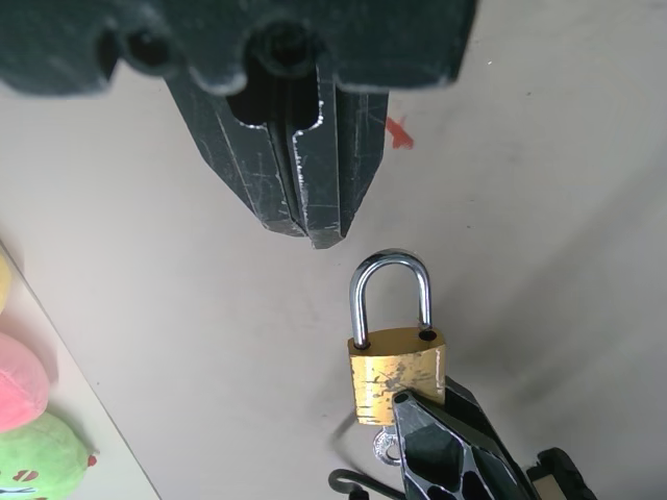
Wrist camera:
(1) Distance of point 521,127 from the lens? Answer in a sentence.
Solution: Point 521,127 is at a depth of 148 millimeters.
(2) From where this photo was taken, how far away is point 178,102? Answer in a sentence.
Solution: In this image, the depth of point 178,102 is roughly 60 millimeters.
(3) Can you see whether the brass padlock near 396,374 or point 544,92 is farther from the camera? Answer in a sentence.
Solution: Of the brass padlock near 396,374 and point 544,92, the camera is farther from point 544,92.
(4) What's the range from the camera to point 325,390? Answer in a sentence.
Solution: Point 325,390 appears at a camera distance of 248 millimeters.
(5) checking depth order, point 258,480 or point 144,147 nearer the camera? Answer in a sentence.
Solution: From the camera's viewpoint, the closer of point 258,480 and point 144,147 is point 144,147.
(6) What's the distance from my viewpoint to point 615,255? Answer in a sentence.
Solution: By my estimate, point 615,255 is 168 millimeters from the camera.
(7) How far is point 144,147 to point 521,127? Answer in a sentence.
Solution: As the crow flies, point 144,147 to point 521,127 is 159 millimeters.
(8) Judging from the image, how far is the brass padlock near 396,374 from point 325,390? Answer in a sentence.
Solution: As the crow flies, the brass padlock near 396,374 to point 325,390 is 144 millimeters.
